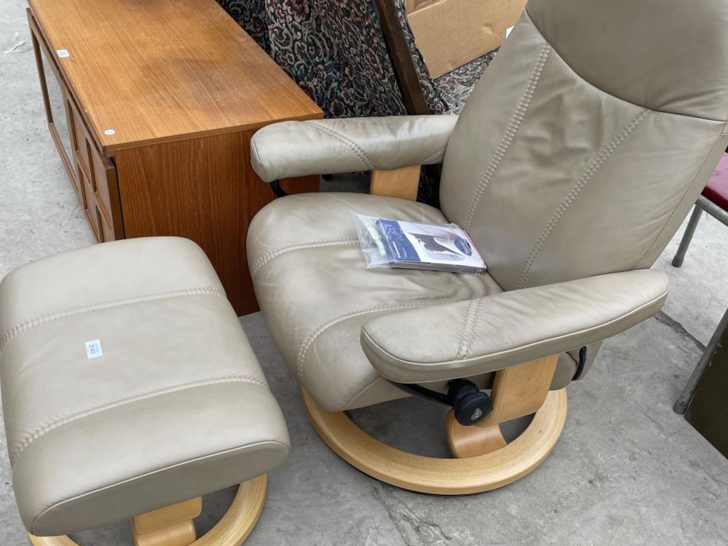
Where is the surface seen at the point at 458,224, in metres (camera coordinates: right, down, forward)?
(0.22, -0.12, 1.69)

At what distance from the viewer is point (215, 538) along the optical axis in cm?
140

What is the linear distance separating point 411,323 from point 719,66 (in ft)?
2.19

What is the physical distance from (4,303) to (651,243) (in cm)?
123

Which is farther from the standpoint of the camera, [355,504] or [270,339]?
[270,339]

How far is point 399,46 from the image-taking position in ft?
5.43

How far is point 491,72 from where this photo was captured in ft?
5.32

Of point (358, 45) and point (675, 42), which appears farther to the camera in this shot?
point (358, 45)

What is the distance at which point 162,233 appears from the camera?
1754 millimetres

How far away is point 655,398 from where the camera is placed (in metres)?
1.89

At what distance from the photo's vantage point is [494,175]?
1.58 metres

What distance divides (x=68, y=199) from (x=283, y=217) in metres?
1.15

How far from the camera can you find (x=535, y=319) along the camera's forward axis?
3.88ft

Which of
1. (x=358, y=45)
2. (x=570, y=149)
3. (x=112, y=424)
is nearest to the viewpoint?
(x=112, y=424)

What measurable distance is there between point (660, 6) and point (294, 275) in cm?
83

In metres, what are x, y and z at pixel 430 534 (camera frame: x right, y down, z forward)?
(0.14, 0.55, 1.51)

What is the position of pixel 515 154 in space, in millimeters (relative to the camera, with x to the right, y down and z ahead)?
(324, -254, 1540)

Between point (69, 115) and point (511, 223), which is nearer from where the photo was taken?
point (511, 223)

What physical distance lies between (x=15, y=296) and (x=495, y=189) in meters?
1.01

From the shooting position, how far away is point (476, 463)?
5.20 ft

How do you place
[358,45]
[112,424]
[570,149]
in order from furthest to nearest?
[358,45], [570,149], [112,424]

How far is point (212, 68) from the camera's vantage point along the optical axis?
6.21ft

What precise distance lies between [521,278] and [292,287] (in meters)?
0.48
